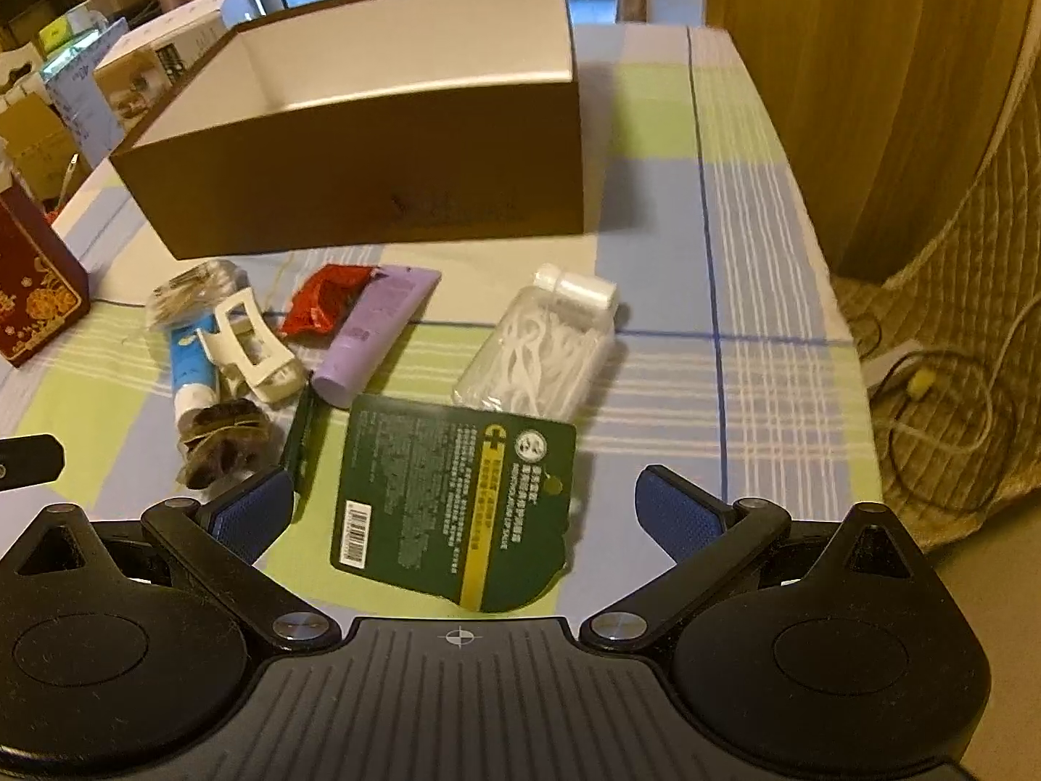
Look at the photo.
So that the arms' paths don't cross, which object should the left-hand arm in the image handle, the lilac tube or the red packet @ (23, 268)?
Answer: The red packet
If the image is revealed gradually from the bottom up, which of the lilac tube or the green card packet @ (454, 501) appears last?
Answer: The lilac tube
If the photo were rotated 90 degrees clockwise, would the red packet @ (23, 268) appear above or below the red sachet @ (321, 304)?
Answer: Above
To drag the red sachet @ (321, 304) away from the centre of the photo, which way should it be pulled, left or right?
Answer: Left
